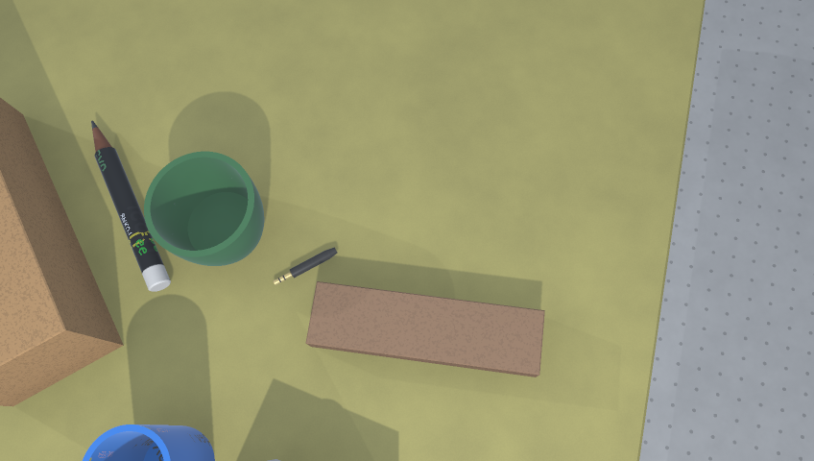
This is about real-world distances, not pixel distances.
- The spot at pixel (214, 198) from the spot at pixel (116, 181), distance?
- approximately 7.0 cm
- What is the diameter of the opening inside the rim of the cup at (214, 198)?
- approximately 6.4 cm
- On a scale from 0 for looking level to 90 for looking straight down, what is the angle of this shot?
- approximately 73 deg
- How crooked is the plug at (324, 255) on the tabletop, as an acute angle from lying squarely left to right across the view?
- approximately 29 deg
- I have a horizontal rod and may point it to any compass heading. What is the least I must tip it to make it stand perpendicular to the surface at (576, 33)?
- approximately 90 deg
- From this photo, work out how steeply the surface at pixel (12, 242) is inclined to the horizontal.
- approximately 0 deg
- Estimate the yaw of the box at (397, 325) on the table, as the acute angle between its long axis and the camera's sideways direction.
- approximately 8 deg
